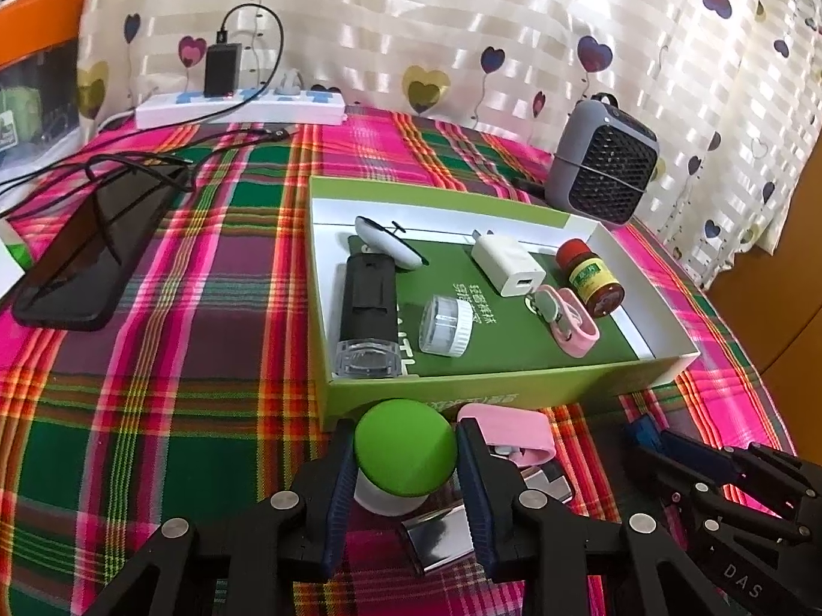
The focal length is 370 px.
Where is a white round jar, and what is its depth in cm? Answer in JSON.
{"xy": [447, 325], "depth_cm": 15.7}
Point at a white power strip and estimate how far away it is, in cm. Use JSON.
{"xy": [240, 107], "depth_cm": 32.4}
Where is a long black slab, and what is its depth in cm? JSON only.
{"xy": [93, 251], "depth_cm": 15.6}
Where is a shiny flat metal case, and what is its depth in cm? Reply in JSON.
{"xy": [441, 535], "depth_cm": 11.3}
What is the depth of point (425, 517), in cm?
11.7
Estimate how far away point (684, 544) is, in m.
0.133
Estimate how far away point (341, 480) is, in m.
0.088
